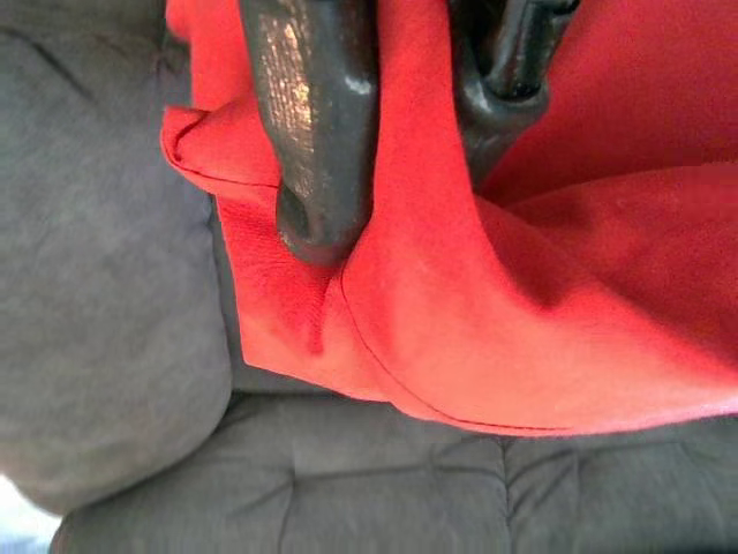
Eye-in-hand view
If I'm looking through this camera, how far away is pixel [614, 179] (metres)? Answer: Its depth is about 0.090 metres.
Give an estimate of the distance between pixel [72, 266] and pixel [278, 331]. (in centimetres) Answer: I get 29.8 centimetres.
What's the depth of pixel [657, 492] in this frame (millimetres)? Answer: 845 millimetres, roughly.
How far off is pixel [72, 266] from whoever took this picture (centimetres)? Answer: It's 32.3 centimetres away.
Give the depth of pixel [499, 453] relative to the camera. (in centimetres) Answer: Depth: 82.4 centimetres.
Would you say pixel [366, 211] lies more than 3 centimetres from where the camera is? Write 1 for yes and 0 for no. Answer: 1
